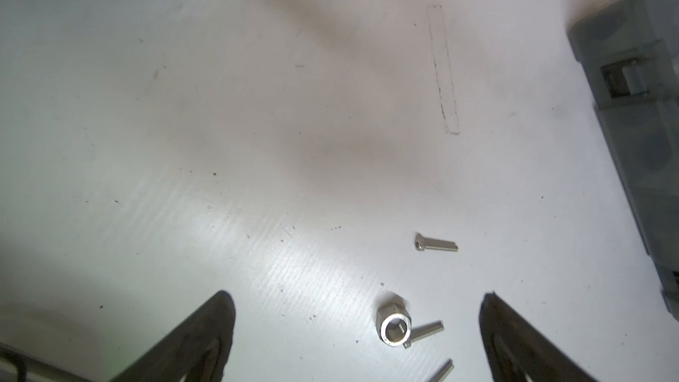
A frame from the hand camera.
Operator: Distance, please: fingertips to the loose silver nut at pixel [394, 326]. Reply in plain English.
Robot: Around 4.5 inches to the loose silver nut at pixel [394, 326].
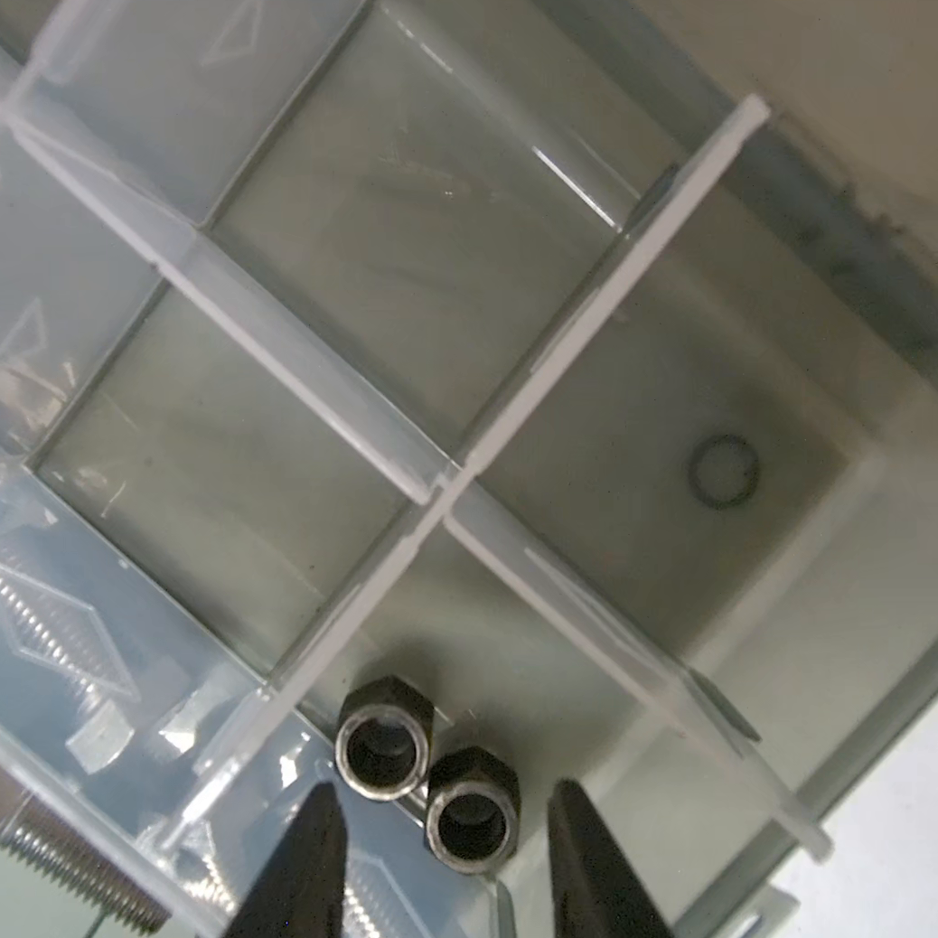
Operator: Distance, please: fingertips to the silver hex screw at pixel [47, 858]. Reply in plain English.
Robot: Around 3.8 inches to the silver hex screw at pixel [47, 858].
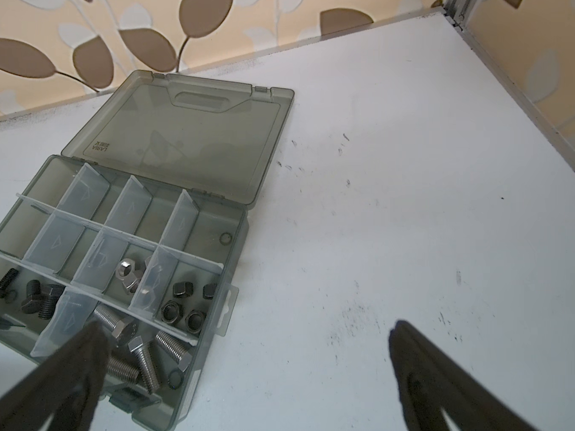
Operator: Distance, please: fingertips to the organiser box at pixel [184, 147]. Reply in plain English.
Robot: Around 13.9 inches to the organiser box at pixel [184, 147].
